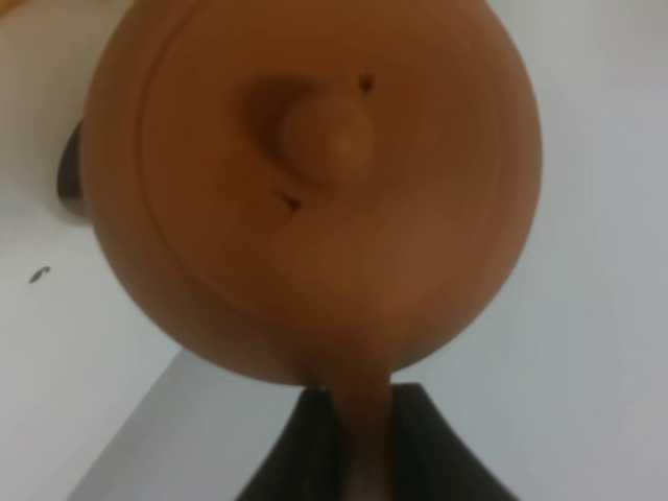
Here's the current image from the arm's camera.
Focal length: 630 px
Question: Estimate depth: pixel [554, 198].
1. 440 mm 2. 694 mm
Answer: 1. 440 mm

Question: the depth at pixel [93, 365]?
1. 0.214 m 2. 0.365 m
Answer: 2. 0.365 m

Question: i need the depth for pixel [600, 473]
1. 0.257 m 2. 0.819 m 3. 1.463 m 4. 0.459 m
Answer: 4. 0.459 m

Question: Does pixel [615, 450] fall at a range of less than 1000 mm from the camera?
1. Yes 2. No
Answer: 1. Yes

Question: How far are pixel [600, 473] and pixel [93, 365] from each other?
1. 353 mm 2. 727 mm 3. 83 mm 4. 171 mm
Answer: 1. 353 mm

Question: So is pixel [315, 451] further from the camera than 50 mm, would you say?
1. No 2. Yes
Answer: 2. Yes

